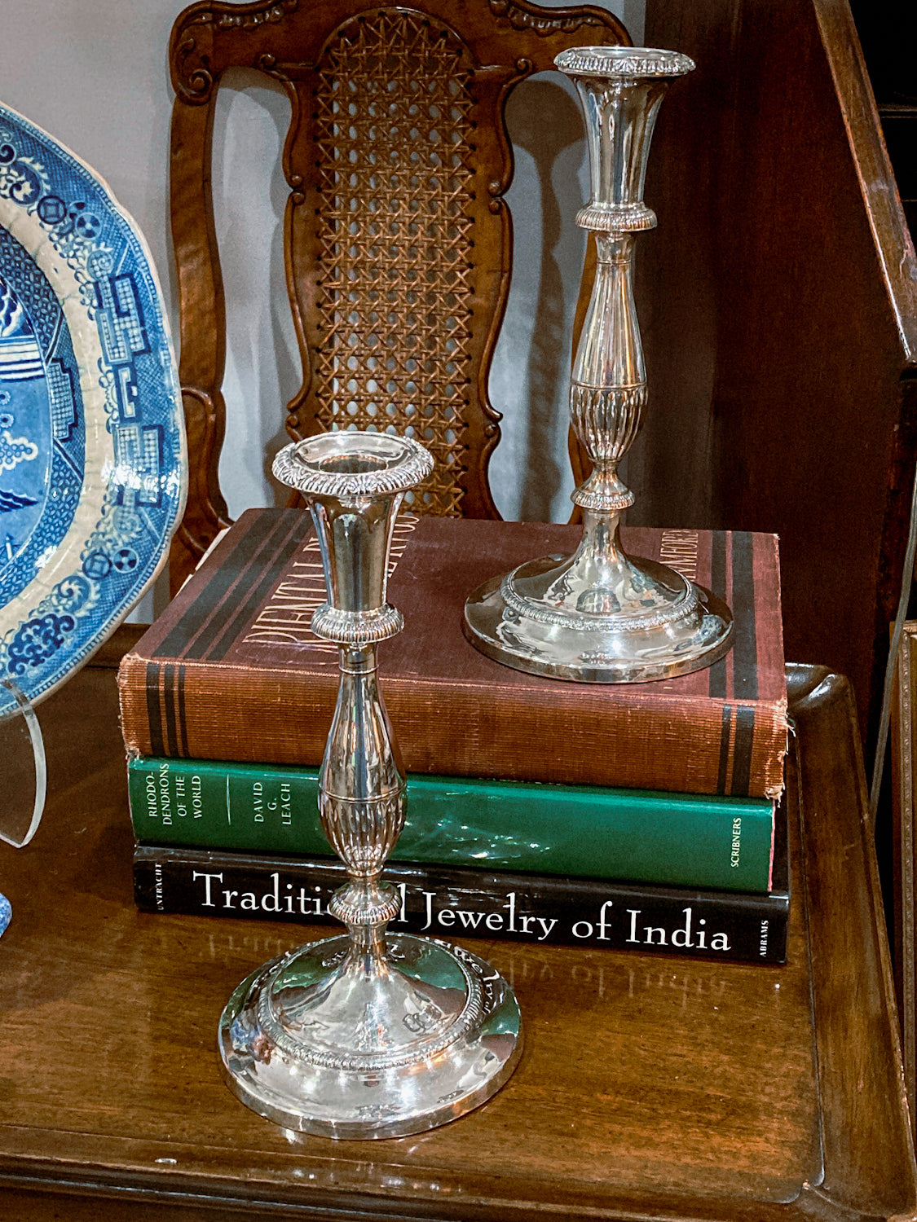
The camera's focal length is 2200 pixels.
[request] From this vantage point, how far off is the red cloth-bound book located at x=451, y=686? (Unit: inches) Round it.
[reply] Approximately 39 in.
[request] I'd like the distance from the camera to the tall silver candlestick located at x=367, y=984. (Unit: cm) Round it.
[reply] The camera is 94 cm from the tall silver candlestick located at x=367, y=984.
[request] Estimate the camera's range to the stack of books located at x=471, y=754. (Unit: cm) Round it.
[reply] Around 100 cm.
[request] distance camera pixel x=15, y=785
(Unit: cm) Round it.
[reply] That's 106 cm.
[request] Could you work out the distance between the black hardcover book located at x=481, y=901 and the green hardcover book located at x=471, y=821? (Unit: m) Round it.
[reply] About 0.04 m.
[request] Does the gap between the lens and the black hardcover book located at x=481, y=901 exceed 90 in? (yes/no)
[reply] No
